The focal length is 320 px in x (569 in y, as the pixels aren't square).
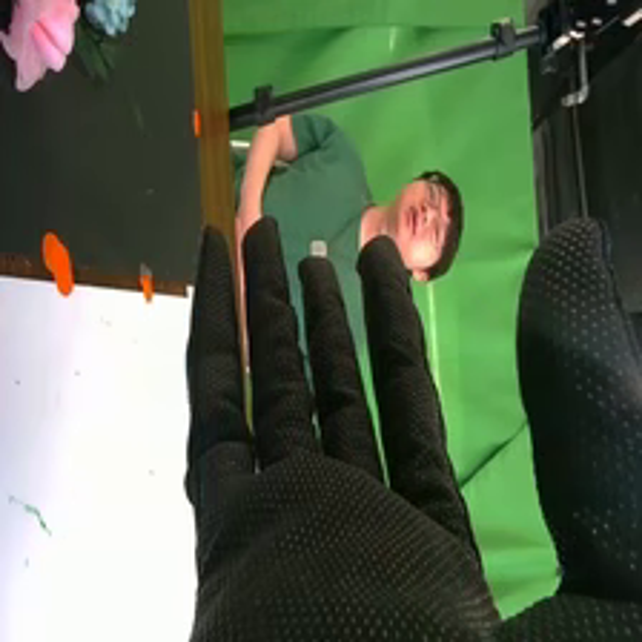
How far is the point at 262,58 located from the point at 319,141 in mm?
599

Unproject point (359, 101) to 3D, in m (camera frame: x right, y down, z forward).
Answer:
(0.157, -0.541, 1.431)

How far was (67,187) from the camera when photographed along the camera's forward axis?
199mm

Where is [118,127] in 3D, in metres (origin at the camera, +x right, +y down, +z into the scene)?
(-0.161, -0.085, 0.252)

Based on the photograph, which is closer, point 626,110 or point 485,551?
point 485,551

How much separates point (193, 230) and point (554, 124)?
10.782 feet

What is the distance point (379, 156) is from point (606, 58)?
1.993 m

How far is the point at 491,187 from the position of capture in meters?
1.432

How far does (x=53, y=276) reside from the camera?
185mm

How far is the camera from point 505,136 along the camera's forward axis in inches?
55.96

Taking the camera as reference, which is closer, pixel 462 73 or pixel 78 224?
pixel 78 224

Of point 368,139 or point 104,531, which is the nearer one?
point 104,531

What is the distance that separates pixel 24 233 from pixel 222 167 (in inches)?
12.94

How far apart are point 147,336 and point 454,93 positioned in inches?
57.88

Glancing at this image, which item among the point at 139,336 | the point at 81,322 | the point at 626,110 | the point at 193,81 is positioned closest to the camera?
the point at 81,322

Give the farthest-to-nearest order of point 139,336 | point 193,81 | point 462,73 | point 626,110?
point 626,110 → point 462,73 → point 193,81 → point 139,336

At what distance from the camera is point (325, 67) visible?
141.9 cm

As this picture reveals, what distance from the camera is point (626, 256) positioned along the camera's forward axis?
211.0cm

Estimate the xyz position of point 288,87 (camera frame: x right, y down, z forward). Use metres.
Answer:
(-0.160, -0.578, 1.434)

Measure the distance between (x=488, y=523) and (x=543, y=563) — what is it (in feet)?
0.861

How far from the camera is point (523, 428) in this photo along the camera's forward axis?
145.1 cm

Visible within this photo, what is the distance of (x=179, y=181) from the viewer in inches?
13.60

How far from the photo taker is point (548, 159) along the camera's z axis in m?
2.805
